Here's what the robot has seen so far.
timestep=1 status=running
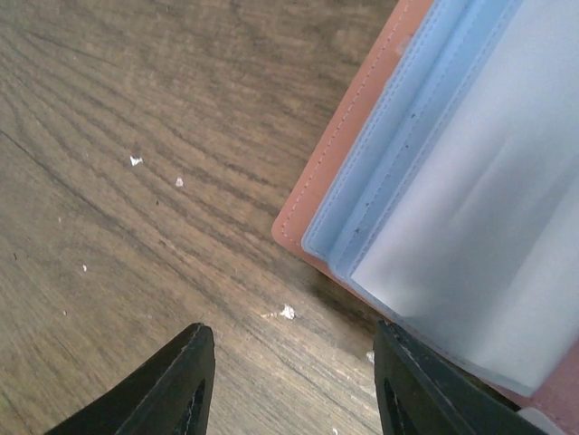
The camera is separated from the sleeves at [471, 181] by 3 inches.
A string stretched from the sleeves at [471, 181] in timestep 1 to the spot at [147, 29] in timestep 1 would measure 6 inches.
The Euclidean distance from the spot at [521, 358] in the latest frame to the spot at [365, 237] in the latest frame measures 2 inches.
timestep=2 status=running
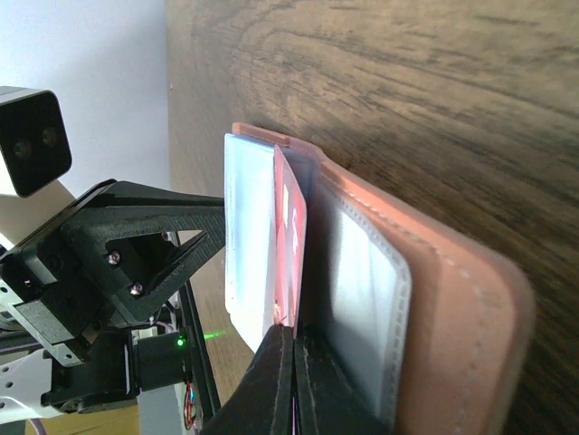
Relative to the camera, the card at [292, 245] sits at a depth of 4 inches.
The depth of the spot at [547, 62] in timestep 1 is 3 inches.
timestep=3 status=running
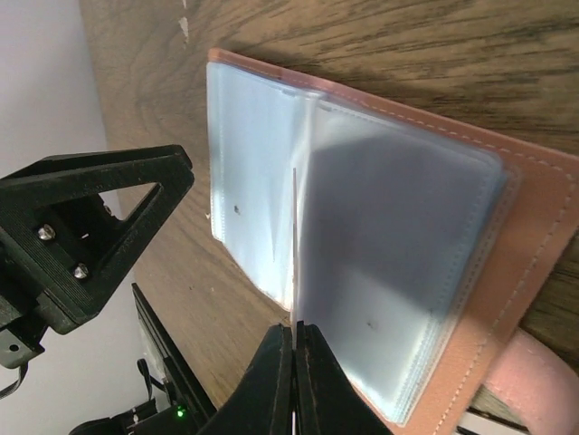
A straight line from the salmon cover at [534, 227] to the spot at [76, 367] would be 30 inches long.
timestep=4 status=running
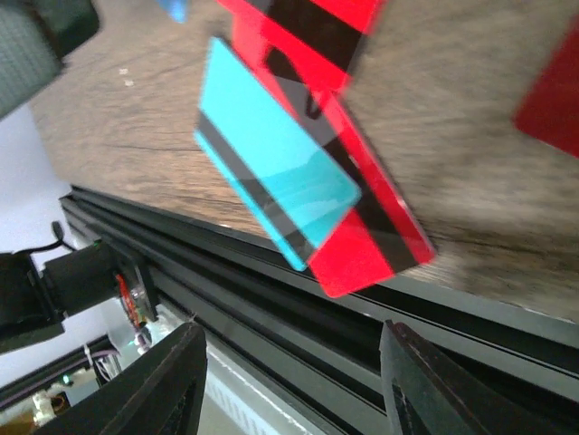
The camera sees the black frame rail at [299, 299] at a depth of 7 inches.
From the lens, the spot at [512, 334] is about 4 inches away.
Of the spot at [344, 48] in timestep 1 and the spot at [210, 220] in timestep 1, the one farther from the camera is the spot at [210, 220] in timestep 1.
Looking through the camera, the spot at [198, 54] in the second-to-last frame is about 8 inches away.
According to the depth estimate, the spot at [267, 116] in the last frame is 5 inches from the camera.
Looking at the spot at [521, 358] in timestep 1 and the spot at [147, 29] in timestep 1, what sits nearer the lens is the spot at [521, 358] in timestep 1.
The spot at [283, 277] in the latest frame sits 7 inches from the camera.
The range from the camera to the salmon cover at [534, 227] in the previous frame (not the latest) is 3 inches.
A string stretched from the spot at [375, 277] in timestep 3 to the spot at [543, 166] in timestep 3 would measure 2 inches.
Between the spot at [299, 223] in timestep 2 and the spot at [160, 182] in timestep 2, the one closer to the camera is the spot at [299, 223] in timestep 2.
